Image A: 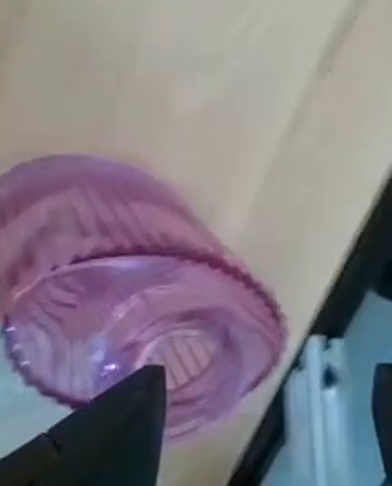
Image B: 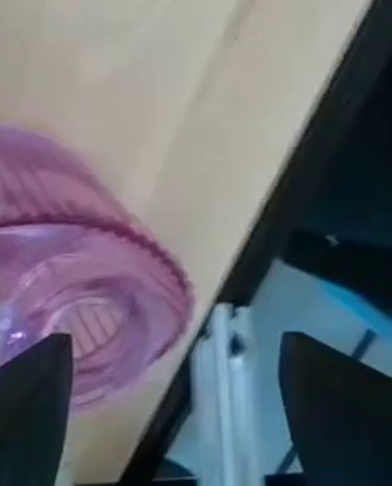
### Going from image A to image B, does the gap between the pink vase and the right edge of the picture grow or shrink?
grow

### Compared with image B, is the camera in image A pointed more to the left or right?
left

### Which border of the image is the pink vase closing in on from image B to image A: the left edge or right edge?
right edge

